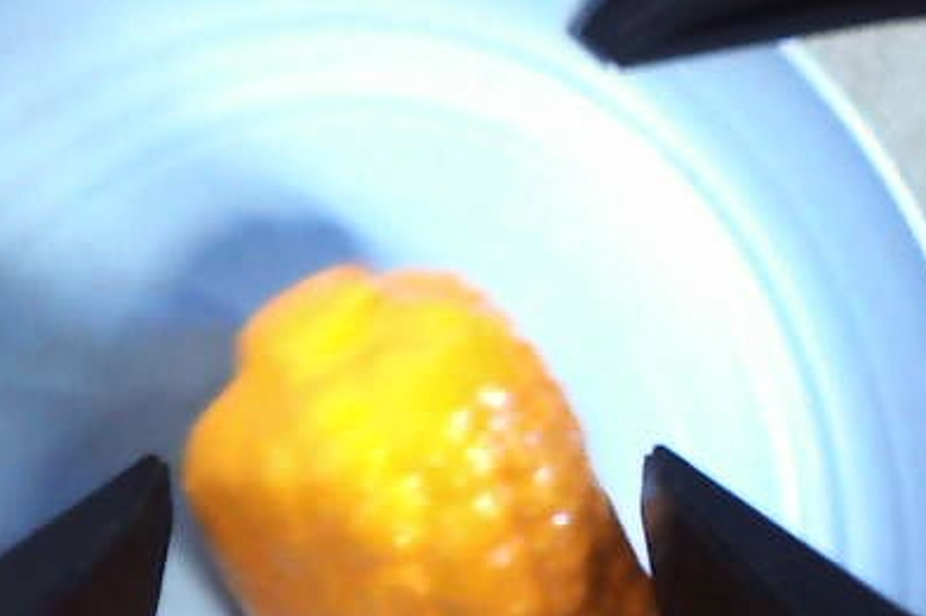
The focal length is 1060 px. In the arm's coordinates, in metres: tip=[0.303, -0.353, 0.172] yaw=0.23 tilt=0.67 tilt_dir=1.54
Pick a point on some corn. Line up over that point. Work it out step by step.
Corn: pixel (440, 553)
Where the gripper would land: (418, 481)
Offset right in the picture ≈ 0.000 m
Offset up in the picture ≈ -0.008 m
Picture right, in the arm's axes = (cos(yaw), sin(yaw)) = (cos(0.23), sin(0.23)) = (0.974, 0.228)
Picture up, in the arm's axes = (-sin(yaw), cos(yaw)) = (-0.228, 0.974)
Move = offset right × picture right + offset up × picture up = 0.000 × (0.974, 0.228) + (-0.008) × (-0.228, 0.974) = (0.002, -0.008) m
Target = tip + move = (0.303, -0.353) + (0.002, -0.008) = (0.305, -0.361) m
Length of the move = √(0.002² + (-0.008)²) = 0.008 m
Lined up already (within 0.02 m)? 0.008 < 0.02, so yes
